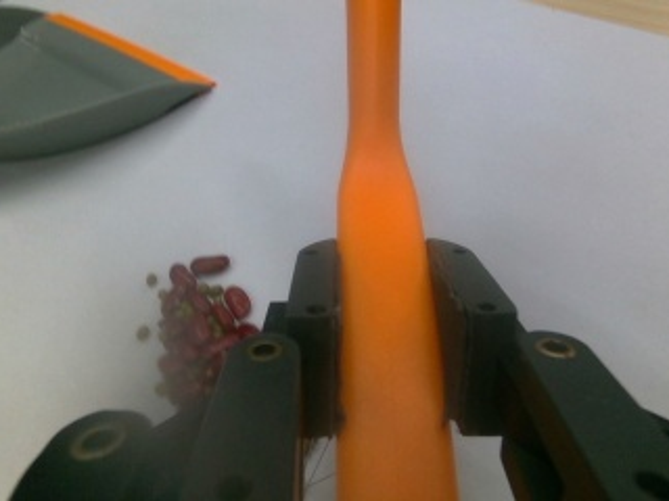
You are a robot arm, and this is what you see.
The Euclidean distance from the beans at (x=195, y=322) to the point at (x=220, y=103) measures 14.6 centimeters.
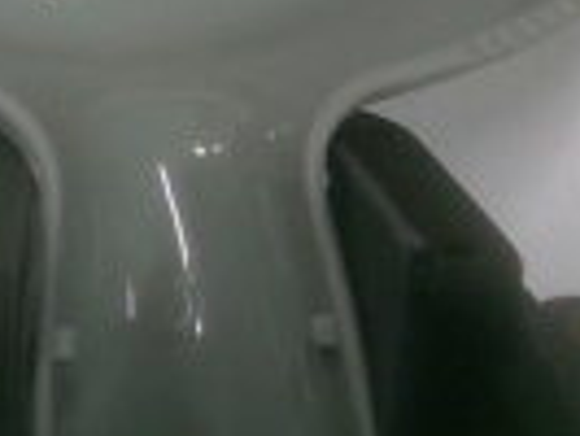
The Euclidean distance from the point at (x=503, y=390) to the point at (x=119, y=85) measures 4.7 centimeters.
